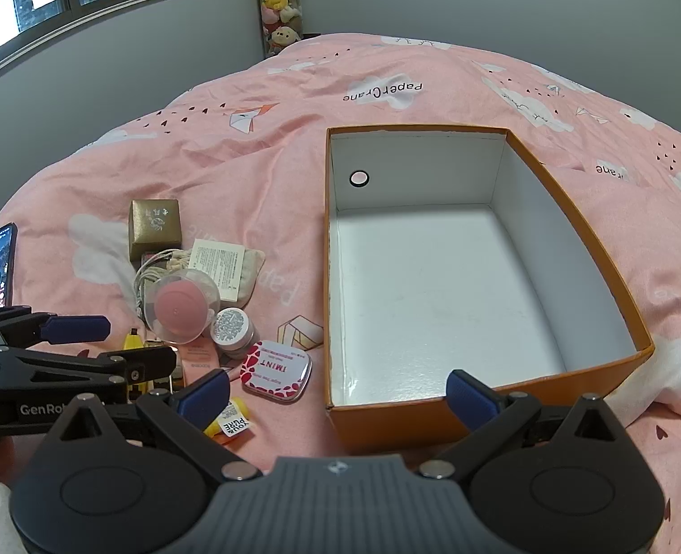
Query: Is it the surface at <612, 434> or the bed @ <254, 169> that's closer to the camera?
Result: the surface at <612, 434>
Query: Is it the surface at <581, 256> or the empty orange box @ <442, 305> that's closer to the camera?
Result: the surface at <581, 256>
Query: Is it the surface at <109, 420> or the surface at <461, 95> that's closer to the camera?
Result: the surface at <109, 420>
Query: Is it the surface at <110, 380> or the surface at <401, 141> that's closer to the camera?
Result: the surface at <110, 380>
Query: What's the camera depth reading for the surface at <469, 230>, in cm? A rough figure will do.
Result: 39 centimeters
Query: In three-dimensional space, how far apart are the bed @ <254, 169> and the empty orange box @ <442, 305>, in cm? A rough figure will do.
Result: 30 centimeters
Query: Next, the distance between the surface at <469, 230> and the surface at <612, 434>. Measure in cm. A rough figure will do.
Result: 36 centimeters
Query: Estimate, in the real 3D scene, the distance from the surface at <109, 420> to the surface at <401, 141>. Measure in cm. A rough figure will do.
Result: 37 centimeters
